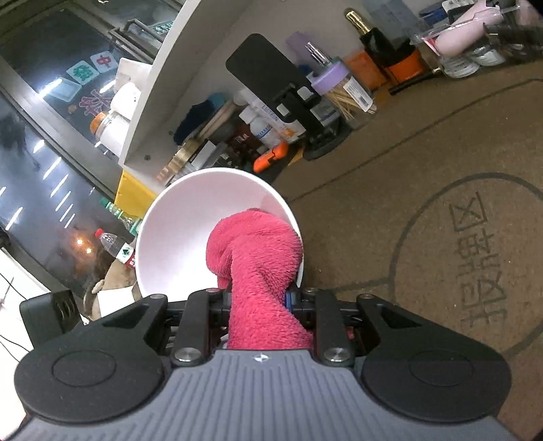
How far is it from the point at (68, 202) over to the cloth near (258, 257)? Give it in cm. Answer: I'd say 116.7 centimetres.
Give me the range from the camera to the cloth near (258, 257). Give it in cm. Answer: Its depth is about 11.5 centimetres.
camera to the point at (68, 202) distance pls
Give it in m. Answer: I'd estimate 0.892 metres.
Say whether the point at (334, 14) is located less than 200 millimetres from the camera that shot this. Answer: nope
